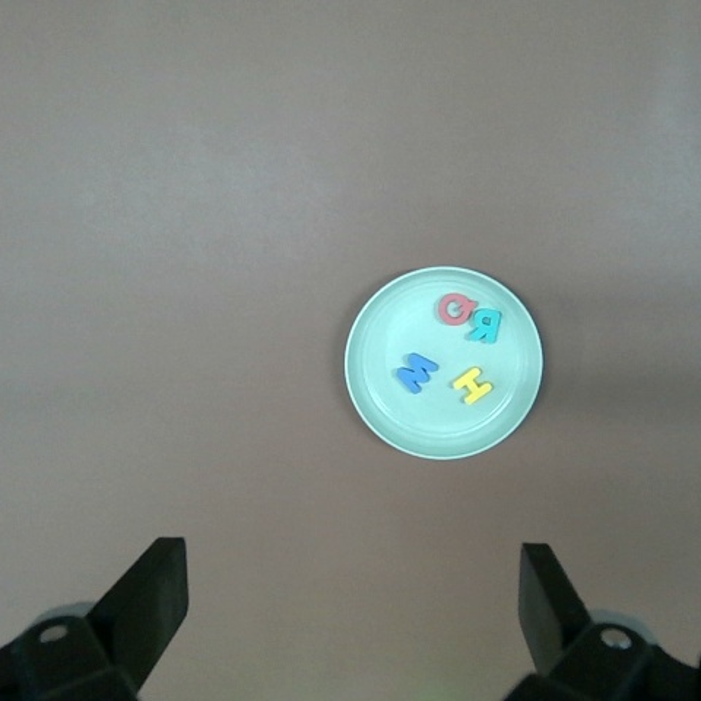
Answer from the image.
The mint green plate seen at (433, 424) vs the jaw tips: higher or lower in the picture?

higher

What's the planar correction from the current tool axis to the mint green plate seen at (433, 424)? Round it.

right by 0.06 m, down by 0.05 m

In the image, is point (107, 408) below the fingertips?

no

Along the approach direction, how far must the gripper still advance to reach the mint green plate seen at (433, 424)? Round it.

0.44 m

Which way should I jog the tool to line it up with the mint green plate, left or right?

right

